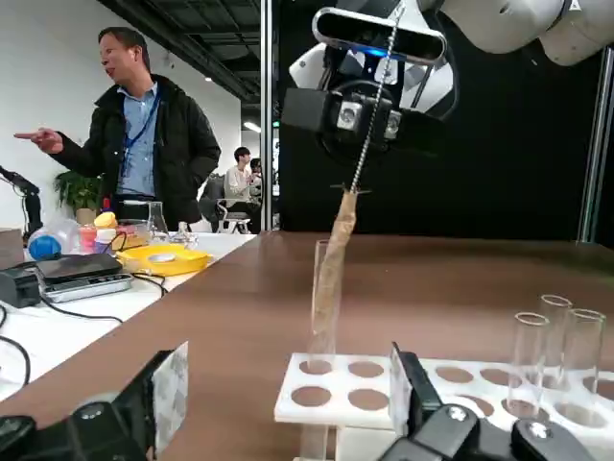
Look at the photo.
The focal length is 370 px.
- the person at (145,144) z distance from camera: 54.8 inches
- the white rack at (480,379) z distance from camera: 9.1 inches
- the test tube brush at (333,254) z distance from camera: 9.1 inches
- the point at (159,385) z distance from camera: 4.8 inches
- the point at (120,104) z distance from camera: 54.7 inches
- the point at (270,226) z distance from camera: 56.9 inches
